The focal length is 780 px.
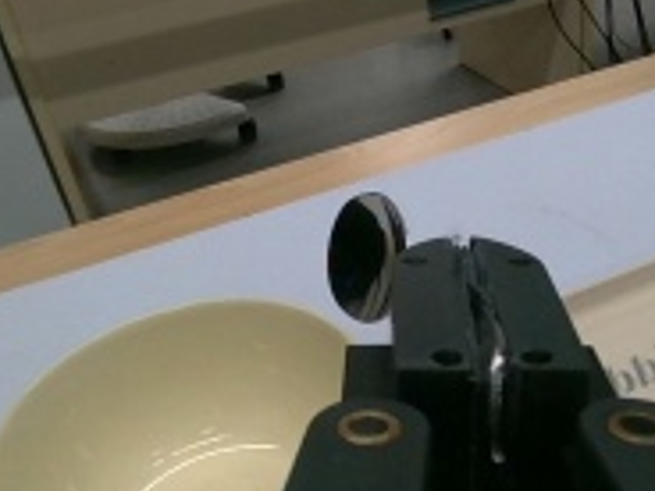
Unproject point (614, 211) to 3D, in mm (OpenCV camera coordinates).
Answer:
(160, -19, 420)

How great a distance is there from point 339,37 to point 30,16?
0.565 m

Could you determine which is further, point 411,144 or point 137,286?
point 411,144

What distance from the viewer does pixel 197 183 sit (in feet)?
5.997

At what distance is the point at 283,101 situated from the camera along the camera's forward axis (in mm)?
2146

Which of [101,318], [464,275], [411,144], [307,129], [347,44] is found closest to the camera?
[464,275]

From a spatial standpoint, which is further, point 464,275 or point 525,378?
point 464,275

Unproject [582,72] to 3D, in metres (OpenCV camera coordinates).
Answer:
(0.580, -0.392, 1.722)

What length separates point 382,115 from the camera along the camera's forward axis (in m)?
1.982

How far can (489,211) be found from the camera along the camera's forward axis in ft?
1.442

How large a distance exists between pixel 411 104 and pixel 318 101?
26.2 centimetres

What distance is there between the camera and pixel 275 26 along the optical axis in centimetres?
149.9

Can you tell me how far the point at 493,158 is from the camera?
0.493m

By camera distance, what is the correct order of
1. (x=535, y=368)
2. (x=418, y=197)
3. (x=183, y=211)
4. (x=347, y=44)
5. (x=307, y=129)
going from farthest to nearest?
(x=307, y=129), (x=347, y=44), (x=183, y=211), (x=418, y=197), (x=535, y=368)

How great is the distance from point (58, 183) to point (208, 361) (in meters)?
1.254

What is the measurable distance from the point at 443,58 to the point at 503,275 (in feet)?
7.377

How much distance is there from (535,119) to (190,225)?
267 millimetres

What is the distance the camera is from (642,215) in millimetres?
413

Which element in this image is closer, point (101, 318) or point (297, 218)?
point (101, 318)

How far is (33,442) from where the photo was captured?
256 mm

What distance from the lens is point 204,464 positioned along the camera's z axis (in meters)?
0.293

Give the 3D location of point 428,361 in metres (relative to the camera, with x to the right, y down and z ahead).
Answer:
(0.011, 0.012, 0.081)

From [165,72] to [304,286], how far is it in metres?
1.160
